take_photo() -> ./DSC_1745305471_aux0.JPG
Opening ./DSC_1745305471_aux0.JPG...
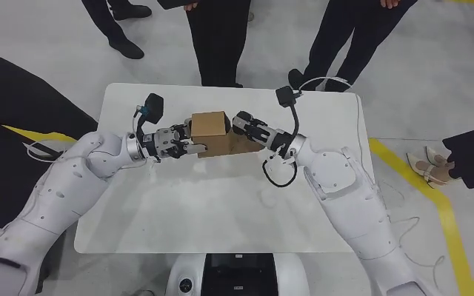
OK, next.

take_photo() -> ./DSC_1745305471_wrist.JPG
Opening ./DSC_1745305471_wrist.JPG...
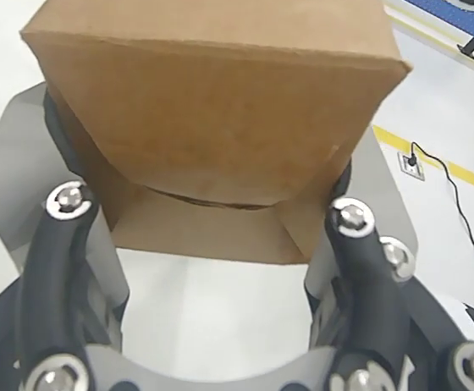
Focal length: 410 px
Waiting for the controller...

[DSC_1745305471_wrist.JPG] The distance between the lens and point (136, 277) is 33.6cm.
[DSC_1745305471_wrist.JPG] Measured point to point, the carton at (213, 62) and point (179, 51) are 0.6cm apart.
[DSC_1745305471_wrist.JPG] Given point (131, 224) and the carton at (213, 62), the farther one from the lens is point (131, 224).
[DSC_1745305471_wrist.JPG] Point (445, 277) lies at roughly 149.8cm from the camera.
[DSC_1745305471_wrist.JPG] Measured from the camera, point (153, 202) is 11.2cm away.
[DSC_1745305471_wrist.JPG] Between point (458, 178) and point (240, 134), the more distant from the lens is point (458, 178).
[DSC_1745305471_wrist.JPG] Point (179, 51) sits 6.7cm from the camera.
